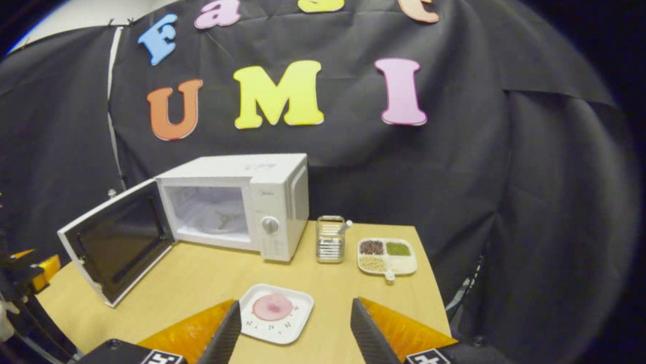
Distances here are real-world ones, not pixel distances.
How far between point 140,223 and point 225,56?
0.81 metres

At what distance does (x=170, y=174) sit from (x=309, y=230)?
49.9 cm

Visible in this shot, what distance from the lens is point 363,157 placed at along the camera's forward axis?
2.708 ft

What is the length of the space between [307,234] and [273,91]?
608 millimetres

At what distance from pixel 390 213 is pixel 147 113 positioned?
1113 millimetres

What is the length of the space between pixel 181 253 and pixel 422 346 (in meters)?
0.71

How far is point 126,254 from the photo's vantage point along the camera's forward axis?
40.6 cm

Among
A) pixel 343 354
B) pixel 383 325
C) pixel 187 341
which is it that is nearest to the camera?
pixel 187 341

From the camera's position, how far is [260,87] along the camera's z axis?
81.3cm

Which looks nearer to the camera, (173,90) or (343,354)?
(343,354)

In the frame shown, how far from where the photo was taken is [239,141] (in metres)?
0.87

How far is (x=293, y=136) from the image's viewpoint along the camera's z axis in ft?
2.77

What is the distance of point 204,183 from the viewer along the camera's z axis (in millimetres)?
552

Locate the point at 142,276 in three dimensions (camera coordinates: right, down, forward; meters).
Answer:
(-0.490, 0.280, 0.440)

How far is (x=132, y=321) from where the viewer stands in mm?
280

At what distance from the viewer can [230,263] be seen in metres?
0.56

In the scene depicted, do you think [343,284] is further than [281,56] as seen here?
No

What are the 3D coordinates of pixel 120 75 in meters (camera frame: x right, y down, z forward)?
(-0.871, -0.620, 0.634)

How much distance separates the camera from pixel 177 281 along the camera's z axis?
0.45 metres

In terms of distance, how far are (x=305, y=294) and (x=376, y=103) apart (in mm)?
716

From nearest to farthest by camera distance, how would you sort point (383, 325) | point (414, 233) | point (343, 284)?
point (383, 325)
point (343, 284)
point (414, 233)

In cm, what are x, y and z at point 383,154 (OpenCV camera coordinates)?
(21.8, -11.6, 81.4)
